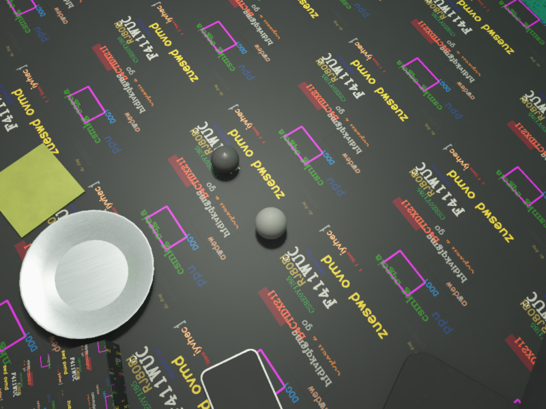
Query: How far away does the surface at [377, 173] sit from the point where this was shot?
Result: roughly 70.6 centimetres
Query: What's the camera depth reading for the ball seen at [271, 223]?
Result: roughly 62.6 centimetres
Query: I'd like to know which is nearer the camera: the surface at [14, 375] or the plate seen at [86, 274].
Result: the surface at [14, 375]
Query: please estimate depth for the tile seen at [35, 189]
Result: roughly 66.5 centimetres
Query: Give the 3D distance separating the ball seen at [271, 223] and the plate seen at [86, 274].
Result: roughly 24.7 centimetres
